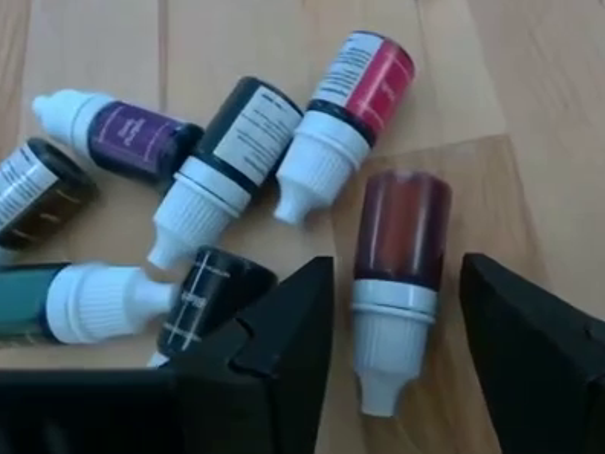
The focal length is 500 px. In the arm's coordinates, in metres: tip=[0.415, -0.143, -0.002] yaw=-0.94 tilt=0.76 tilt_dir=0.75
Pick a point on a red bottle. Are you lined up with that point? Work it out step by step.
Red bottle: pixel (399, 259)
Where the gripper would land, going straight down: (402, 280)
Gap right in the image ≈ 0.000 m
Gap up in the image ≈ 0.001 m
Image right, in the arm's axes = (cos(yaw), sin(yaw)) = (cos(-0.94), sin(-0.94)) = (0.590, -0.808)
Image up, in the arm's axes = (-sin(yaw), cos(yaw)) = (0.808, 0.590)
Move = gap right · image right + gap up · image up = 0.000 · (0.590, -0.808) + 0.001 · (0.808, 0.590) = (0.001, 0.001) m
Target = tip + move = (0.415, -0.143) + (0.001, 0.001) = (0.416, -0.142) m
Distance to move = √(0.001² + 0.001²) = 0.001 m
Lined up (within 0.02 m)? 0.001 < 0.02, so yes
